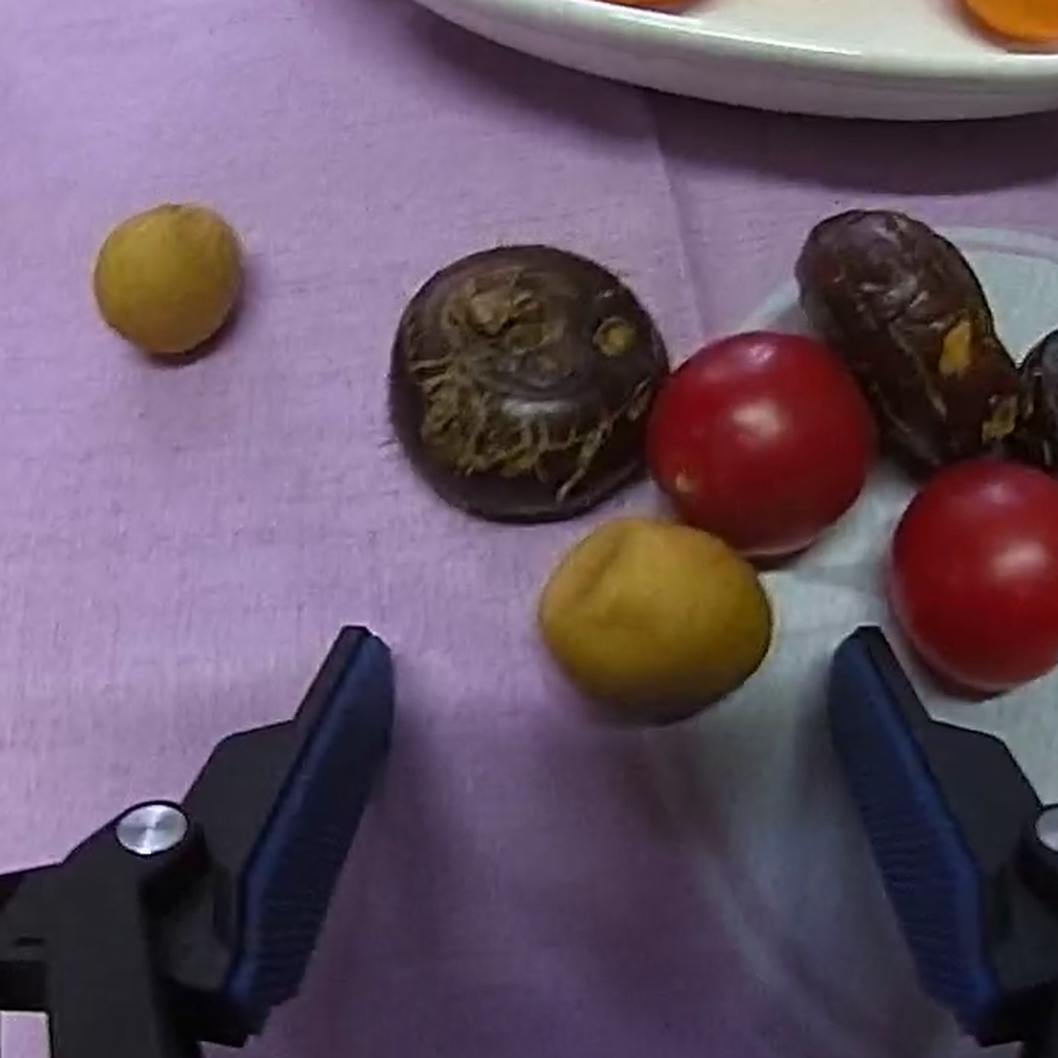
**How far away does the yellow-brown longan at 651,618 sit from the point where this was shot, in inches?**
4.2in

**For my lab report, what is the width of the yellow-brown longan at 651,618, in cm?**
2.6cm

